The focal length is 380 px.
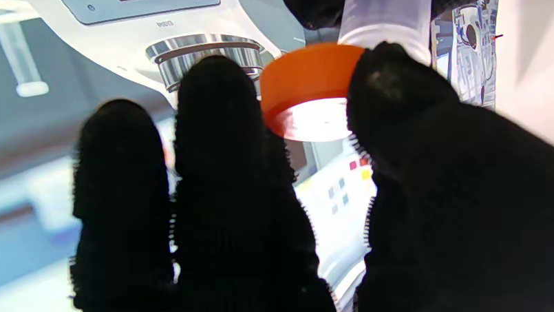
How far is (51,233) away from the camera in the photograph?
0.555 meters

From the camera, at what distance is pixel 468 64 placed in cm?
215.6

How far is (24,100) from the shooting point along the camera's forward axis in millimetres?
538

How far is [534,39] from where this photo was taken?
3.077 m

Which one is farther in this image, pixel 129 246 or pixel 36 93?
pixel 36 93

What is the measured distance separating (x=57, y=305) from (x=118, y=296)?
1.892 feet

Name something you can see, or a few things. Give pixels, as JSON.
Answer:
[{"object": "cap", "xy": [310, 89]}]

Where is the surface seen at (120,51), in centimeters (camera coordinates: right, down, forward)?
(-25.6, -17.1, 64.1)

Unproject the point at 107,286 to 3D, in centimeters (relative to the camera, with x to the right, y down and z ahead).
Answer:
(-3.9, 3.0, 8.8)

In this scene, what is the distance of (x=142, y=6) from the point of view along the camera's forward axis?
677 mm

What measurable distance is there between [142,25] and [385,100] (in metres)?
0.681

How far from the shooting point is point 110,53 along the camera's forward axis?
629 millimetres

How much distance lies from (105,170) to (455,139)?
74mm

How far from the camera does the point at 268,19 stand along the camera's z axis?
37.94 inches

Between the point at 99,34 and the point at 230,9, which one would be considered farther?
the point at 230,9

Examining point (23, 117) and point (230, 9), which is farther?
point (230, 9)

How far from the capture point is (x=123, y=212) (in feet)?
0.288

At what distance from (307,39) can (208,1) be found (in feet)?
1.284
